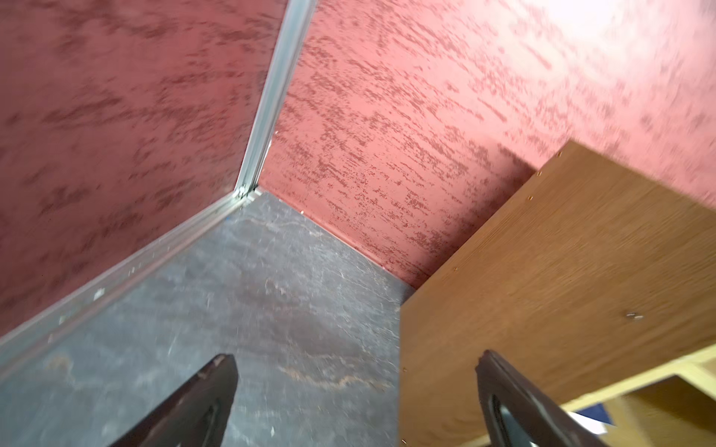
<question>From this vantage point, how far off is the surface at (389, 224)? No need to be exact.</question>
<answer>23 in</answer>
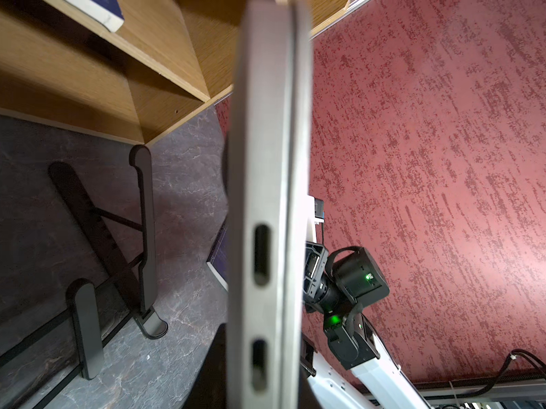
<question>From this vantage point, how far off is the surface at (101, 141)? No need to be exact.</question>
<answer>14 in</answer>
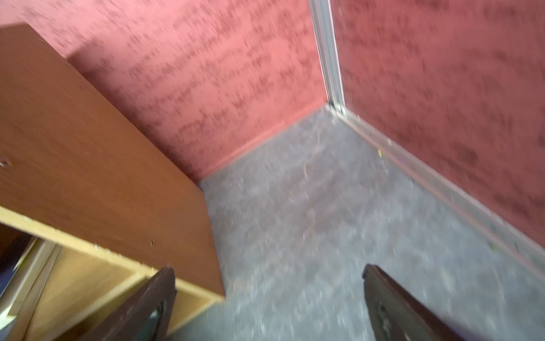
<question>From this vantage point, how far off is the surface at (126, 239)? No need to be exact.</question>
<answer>9 in</answer>
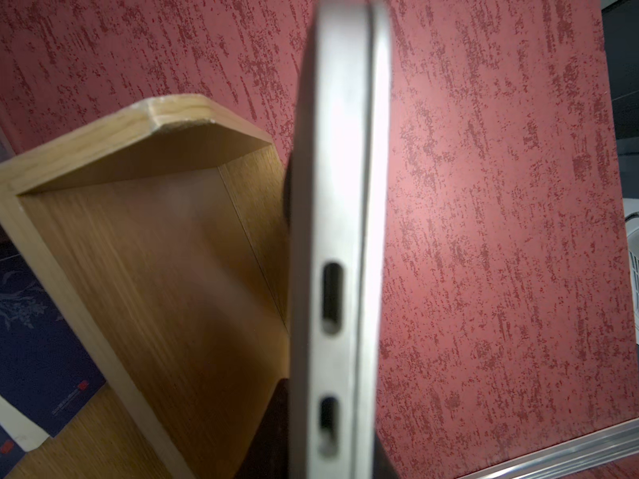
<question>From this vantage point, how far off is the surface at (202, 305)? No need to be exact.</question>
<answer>8 in</answer>
